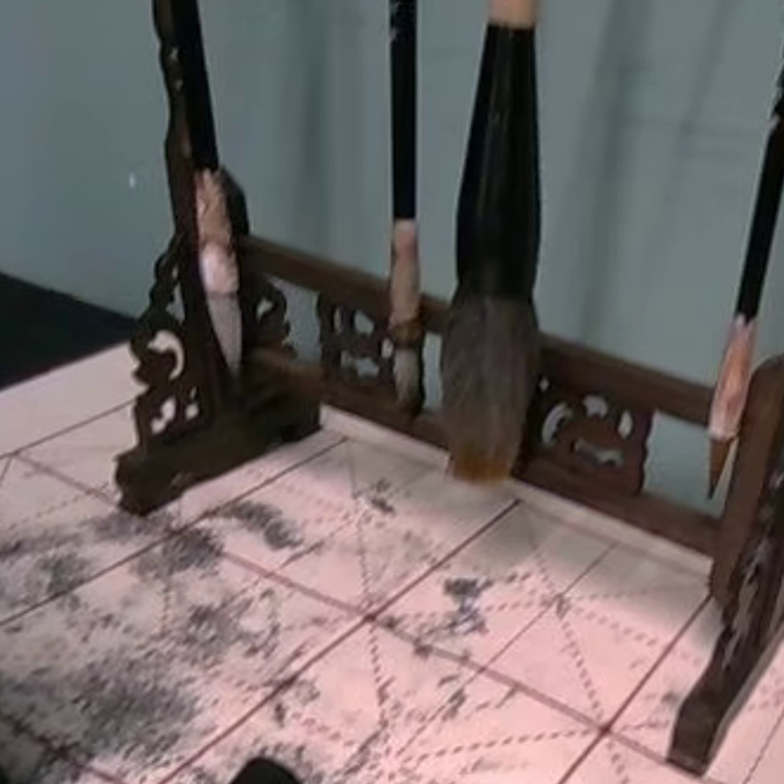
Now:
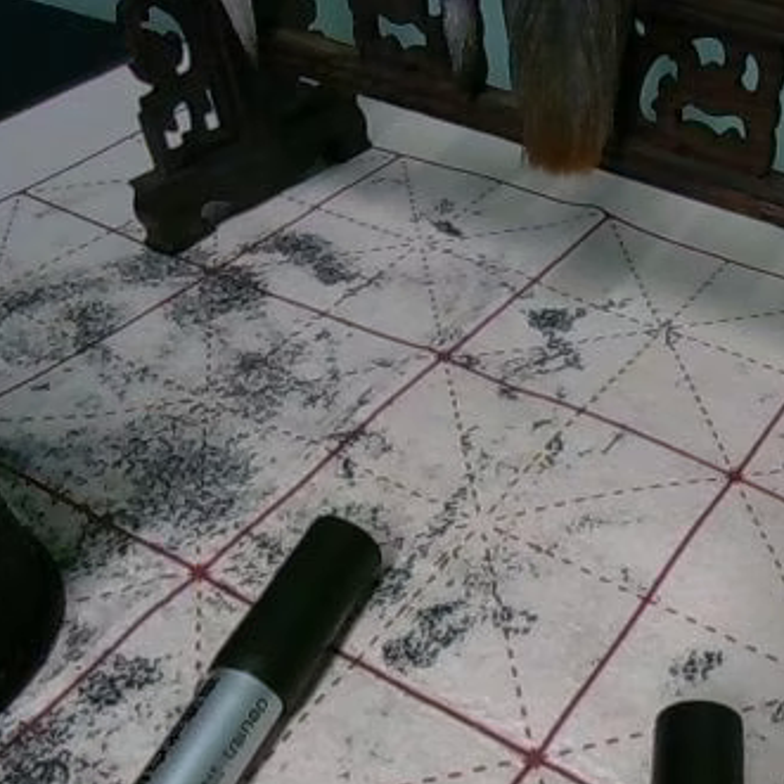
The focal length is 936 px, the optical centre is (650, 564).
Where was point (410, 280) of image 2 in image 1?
[346, 549]
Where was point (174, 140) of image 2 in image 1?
[158, 426]
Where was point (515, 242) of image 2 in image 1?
[438, 520]
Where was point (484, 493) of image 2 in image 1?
[394, 738]
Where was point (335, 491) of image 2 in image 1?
[266, 732]
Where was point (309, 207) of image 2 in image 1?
[264, 479]
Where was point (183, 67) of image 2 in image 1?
[176, 372]
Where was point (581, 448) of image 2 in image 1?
[479, 702]
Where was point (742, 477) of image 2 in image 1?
[611, 730]
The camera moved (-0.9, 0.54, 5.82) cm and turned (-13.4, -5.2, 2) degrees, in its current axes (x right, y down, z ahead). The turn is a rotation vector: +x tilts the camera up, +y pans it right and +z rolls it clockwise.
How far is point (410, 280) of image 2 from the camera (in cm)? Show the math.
In image 1: (346, 549)
Lens distortion: small
Corrected for the turn = (346, 549) rotated by (13.4, 5.2, -2) degrees = (426, 338)
Shift in y = 338 - 280 = 58 px
Pixels from centre = 338 - 564 = -226 px
Depth = (focal length * move down - pixels from centre * move ahead) / shift = (936 * 0.54 - (-226) * 5.82) / 58 = (505.44 - (-1315.32)) / 58 = 1820.76 / 58 = 31.4 cm
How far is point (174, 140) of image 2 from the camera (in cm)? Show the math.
In image 1: (158, 426)
Lens distortion: small
Corrected for the turn = (158, 426) rotated by (13.4, 5.2, -2) degrees = (228, 218)
Shift in y = 218 - 140 = 78 px
Pixels from centre = 218 - 564 = -346 px
Depth = (focal length * move down - pixels from centre * move ahead) / shift = (936 * 0.54 - (-346) * 5.82) / 78 = (505.44 - (-2013.72)) / 78 = 2519.16 / 78 = 32.3 cm
